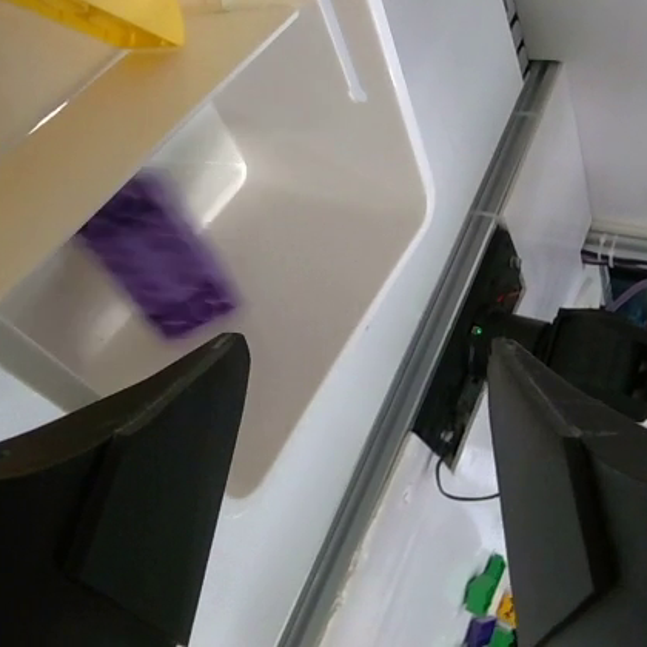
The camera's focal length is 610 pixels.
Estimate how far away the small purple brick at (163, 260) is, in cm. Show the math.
Real span ≈ 3.1 cm
Opposite edges: (126, 291), (195, 234)
Apparent span = √((195 - 126)² + (291 - 234)²) = 89 px
Depth = focal length · real span / apparent span = 610 · 3.1 / 89 = 21.2 cm
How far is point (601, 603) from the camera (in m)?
0.070
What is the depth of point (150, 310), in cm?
21.6
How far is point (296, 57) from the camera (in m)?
0.209
